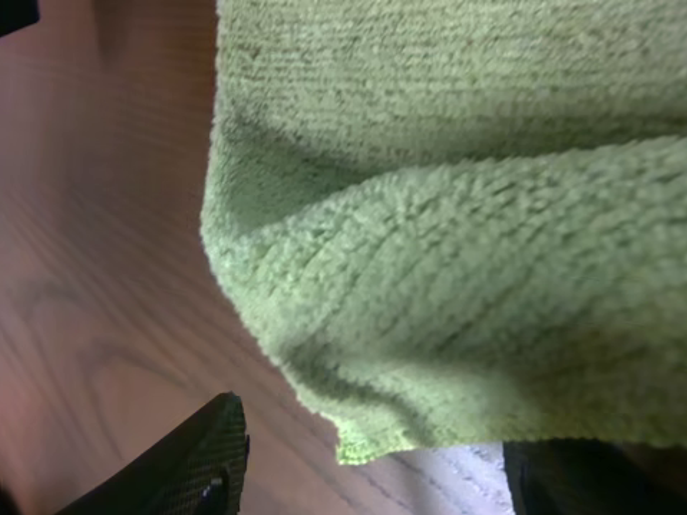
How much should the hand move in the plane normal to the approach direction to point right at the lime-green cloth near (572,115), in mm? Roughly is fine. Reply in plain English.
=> It's 39 mm right and 59 mm up.
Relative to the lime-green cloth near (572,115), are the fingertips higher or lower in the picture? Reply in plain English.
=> The fingertips are lower in the picture.
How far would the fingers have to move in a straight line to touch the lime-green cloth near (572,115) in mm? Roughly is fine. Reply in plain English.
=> The gap is 73 mm.
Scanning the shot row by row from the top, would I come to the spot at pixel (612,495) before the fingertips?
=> No.
